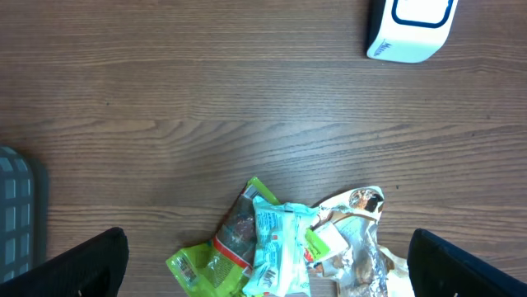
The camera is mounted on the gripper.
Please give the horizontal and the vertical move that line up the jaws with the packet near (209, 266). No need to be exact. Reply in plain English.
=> Before approaching the packet near (209, 266), the arm must first move 69 millimetres left and 207 millimetres down.
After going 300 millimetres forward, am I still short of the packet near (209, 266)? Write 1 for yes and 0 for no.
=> 0
